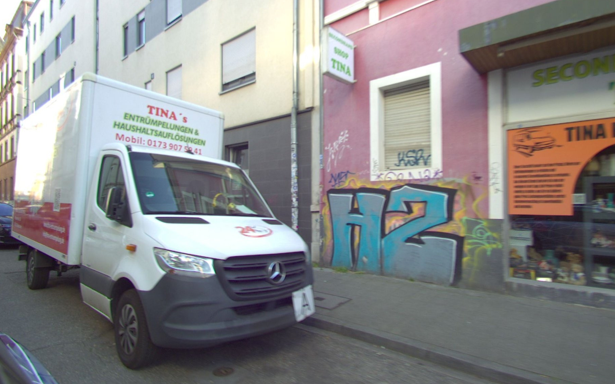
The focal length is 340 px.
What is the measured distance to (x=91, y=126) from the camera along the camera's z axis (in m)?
4.17

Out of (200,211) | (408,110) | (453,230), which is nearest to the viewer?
(200,211)

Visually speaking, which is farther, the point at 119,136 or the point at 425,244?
the point at 425,244

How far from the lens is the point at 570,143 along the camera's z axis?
449 centimetres

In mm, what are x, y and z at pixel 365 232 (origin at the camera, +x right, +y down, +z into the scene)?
(1080, 735, 6321)

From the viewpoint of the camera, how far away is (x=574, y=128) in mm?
4516

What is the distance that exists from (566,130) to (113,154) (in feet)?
18.7

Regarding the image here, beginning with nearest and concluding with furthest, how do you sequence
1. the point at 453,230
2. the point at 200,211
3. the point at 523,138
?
the point at 200,211, the point at 523,138, the point at 453,230

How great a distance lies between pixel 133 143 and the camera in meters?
4.54

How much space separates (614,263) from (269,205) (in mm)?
4585

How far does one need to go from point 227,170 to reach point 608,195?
4979 mm

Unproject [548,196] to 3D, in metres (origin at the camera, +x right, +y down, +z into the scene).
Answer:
(3.22, 0.06, 4.62)

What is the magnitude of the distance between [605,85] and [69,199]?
678cm

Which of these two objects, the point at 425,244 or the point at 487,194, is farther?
the point at 425,244

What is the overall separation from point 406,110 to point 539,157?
2230mm

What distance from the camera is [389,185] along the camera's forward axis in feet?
19.8

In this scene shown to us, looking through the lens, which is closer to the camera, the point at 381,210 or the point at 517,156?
the point at 517,156

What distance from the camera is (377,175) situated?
621 cm

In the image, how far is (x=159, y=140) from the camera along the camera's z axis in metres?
4.82

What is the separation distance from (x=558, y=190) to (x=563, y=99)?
3.81 feet

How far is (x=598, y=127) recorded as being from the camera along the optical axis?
4.39 metres

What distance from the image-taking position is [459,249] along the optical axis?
529 cm

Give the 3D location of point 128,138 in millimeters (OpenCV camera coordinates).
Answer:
(-2429, -709, 4493)
